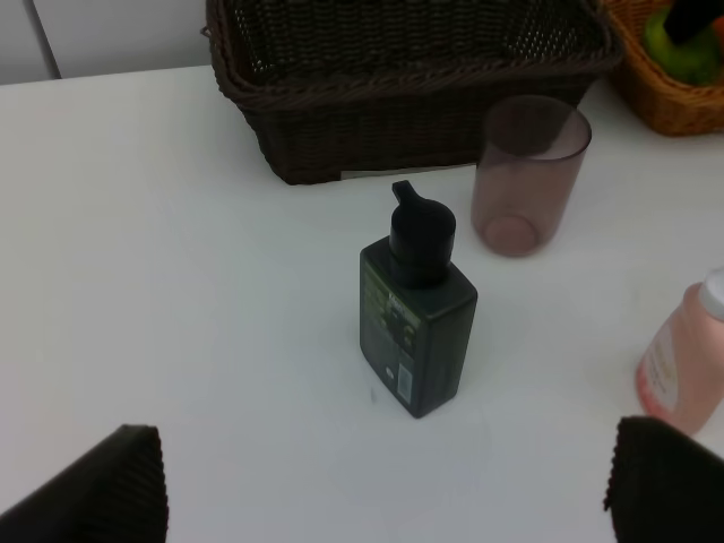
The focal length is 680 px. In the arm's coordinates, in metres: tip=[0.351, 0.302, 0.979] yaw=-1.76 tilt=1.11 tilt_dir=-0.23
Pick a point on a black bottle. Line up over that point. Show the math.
Black bottle: pixel (417, 318)
Going straight down, the gripper lands: below the picture
Gap right in the picture ≈ 0.036 m
Gap up in the picture ≈ 0.144 m
Picture right, in the arm's axes = (cos(yaw), sin(yaw)) = (cos(-1.76), sin(-1.76)) = (-0.188, -0.982)
Picture up, in the arm's axes = (-sin(yaw), cos(yaw)) = (0.982, -0.188)
Move = gap right * picture right + gap up * picture up = 0.036 * (-0.188, -0.982) + 0.144 * (0.982, -0.188) = (0.135, -0.062) m
Target = tip + move = (0.351, 0.302) + (0.135, -0.062) = (0.486, 0.240) m
Length of the move = sqrt(0.135^2 + (-0.062)^2) = 0.149 m
Lined up before the move (within 0.02 m)? 0.149 >= 0.02, so no
